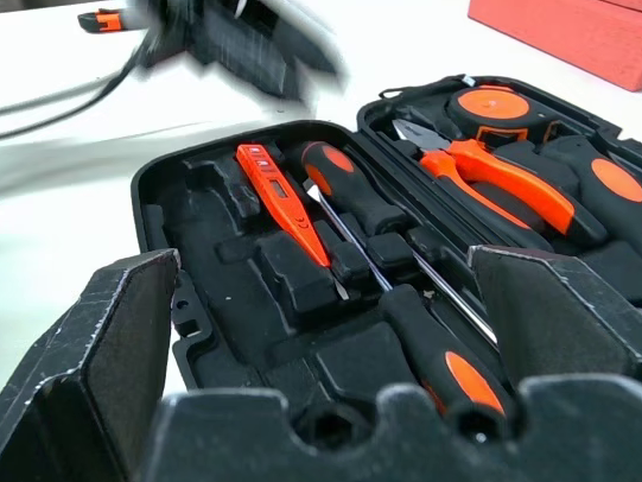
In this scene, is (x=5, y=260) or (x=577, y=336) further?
(x=5, y=260)

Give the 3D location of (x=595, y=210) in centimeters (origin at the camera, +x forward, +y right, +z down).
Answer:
(24.9, 14.2, -1.5)

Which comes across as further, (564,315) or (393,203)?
(393,203)

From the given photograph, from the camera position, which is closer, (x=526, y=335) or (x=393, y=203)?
(x=526, y=335)

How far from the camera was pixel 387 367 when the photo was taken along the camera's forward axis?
0.177 m

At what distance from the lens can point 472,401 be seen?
0.158 meters

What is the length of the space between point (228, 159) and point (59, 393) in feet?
0.777

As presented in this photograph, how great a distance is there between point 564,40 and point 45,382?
0.542 metres

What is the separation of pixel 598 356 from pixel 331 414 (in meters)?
0.038

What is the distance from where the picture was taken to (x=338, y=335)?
0.207 meters

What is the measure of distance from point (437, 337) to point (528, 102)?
0.701 ft

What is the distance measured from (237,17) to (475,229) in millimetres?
171

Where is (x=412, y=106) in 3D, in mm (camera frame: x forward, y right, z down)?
(330, 63, -93)

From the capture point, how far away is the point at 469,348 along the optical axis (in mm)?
194

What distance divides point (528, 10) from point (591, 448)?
550mm

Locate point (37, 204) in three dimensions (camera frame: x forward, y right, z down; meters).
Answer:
(0.301, -0.189, -0.024)

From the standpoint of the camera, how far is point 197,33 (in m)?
0.261

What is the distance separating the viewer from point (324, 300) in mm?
209

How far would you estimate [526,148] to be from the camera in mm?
287

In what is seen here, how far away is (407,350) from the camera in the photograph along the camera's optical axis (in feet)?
0.604

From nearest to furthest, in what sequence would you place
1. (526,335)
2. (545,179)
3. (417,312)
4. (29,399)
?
(29,399) → (526,335) → (417,312) → (545,179)

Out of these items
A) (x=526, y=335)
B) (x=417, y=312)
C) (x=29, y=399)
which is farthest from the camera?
(x=417, y=312)

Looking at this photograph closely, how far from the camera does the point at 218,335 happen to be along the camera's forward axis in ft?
0.640
